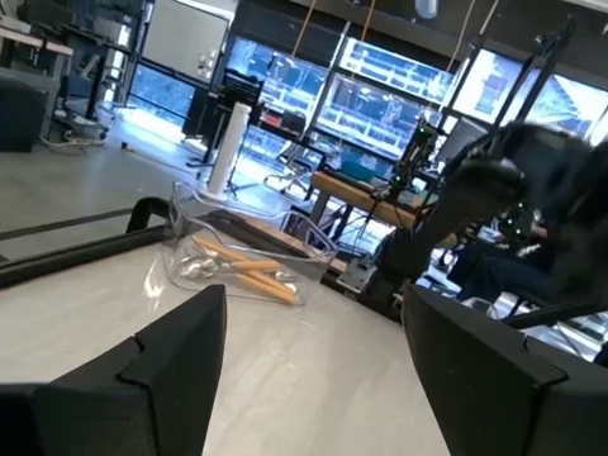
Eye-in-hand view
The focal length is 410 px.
Point 58,110 further away than point 13,232? Yes or no?
Yes.

How far away does point 137,66 sit from the point where this was shot in m?
4.78 meters.

From this vantage point, how far off is point 424,272 in m?
0.72 meters.

Of point 170,166 and point 169,107, which one is farther from the camera?
Point 169,107.

I want to know how far point 169,107 is from point 170,166. (in m)
1.09 meters.

I need the actual distance from point 137,66 to point 245,29, not the on-screen one. (in m)
1.39 meters.

